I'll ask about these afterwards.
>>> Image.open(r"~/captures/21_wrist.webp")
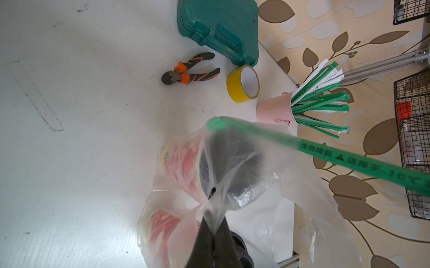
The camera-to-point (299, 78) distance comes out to 72.9 centimeters.
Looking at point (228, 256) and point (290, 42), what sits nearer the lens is point (228, 256).
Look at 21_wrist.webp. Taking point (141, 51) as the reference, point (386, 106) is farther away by 27.1 centimeters.
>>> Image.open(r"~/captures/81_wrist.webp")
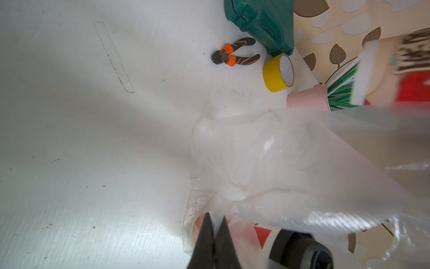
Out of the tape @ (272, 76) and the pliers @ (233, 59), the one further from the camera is the tape.
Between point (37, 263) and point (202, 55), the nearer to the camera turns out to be point (37, 263).
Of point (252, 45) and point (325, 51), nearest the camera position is point (252, 45).
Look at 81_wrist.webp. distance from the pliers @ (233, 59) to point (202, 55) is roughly 7.5 centimeters
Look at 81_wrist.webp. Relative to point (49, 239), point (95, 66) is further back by 3.5 centimeters.
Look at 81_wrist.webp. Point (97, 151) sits 18.7 centimeters from the camera.
